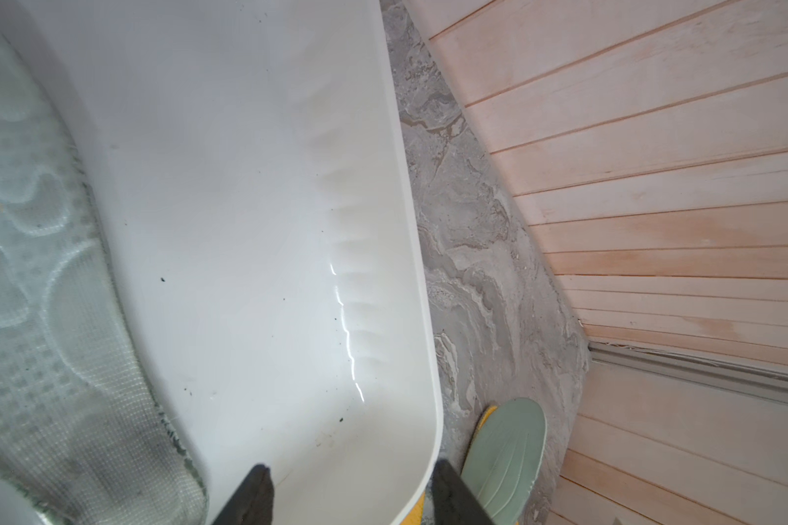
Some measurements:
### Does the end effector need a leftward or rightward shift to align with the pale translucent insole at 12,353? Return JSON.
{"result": "left"}

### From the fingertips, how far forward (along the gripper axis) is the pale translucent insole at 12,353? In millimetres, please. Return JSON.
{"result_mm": 50}

